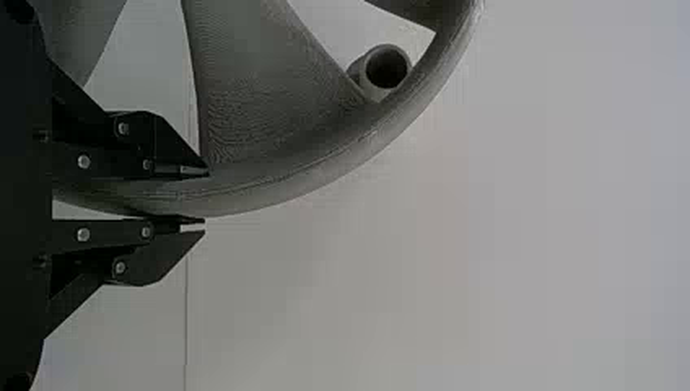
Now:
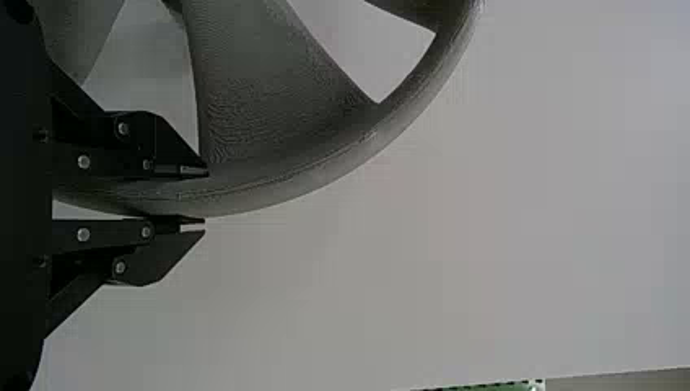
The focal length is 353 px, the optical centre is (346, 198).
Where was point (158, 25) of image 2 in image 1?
hidden
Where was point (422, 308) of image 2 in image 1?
[528, 335]
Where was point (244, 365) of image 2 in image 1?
[389, 376]
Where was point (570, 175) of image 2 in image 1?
[653, 225]
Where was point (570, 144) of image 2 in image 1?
[652, 199]
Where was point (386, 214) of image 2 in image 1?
[498, 258]
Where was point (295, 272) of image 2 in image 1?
[427, 304]
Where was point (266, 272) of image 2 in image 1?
[404, 304]
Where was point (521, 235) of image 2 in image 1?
[611, 276]
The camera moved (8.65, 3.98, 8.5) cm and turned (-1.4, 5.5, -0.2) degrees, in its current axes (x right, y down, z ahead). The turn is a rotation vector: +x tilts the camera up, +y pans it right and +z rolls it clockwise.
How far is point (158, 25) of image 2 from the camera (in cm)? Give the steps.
Same point in image 1: hidden, so can't triangulate
Estimated depth ≈ 27.7 cm
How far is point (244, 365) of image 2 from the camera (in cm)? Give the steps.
Same point in image 1: (389, 376)
Lens distortion: small
Corrected for the turn = (389, 376) rotated by (1.4, -5.5, 0.2) degrees = (354, 364)
Shift in x = 354 - 244 = 110 px
Pixels from centre = 354 - 346 = 8 px
Depth = (focal length * move right - pixels from centre * move ahead) / shift = (353 * 8.65 - 8 * 8.5) / 110 = (3053.45 - 68) / 110 = 2985.45 / 110 = 27.1 cm
